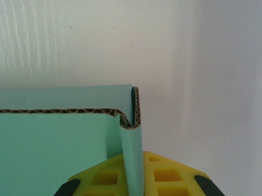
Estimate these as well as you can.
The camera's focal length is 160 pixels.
To line the gripper up with the box @ [53, 143], it needs to move 5.8cm left.
In this image, the depth of the box @ [53, 143] is roughly 11.6cm.
